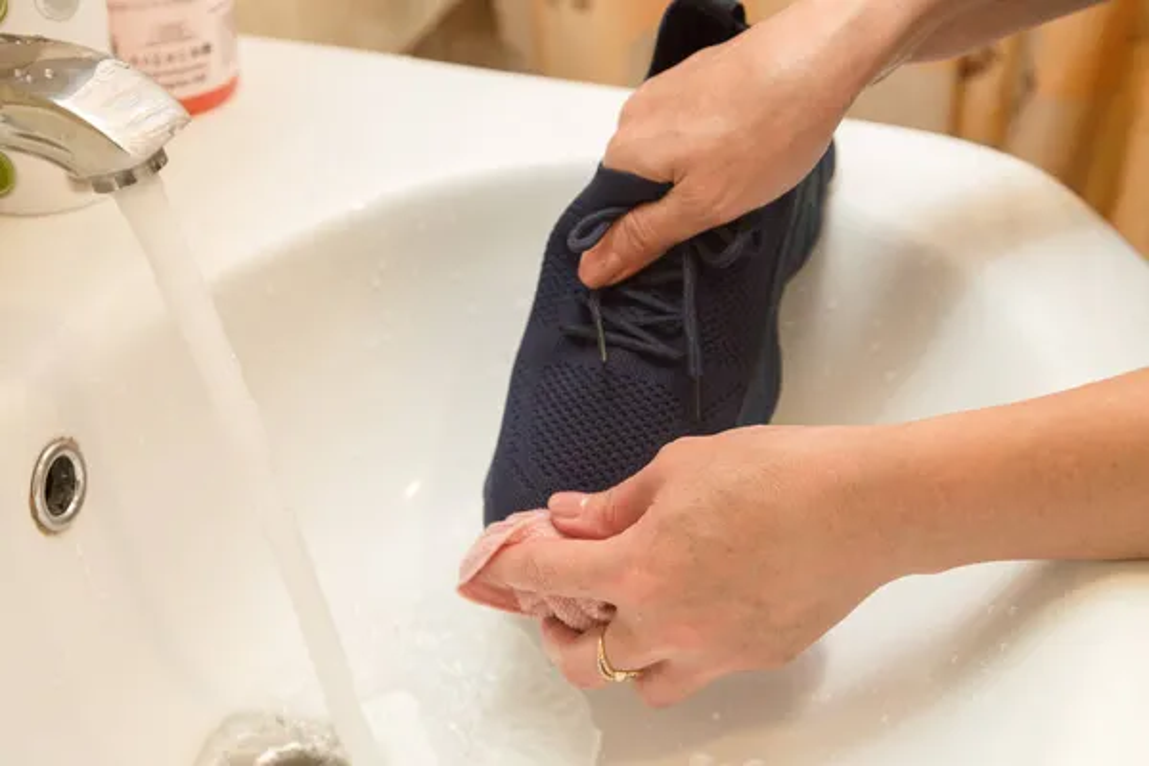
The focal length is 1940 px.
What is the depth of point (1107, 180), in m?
0.951
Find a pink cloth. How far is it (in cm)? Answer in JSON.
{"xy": [523, 598], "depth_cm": 67.3}
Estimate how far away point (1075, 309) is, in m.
0.711
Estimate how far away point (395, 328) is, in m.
0.807
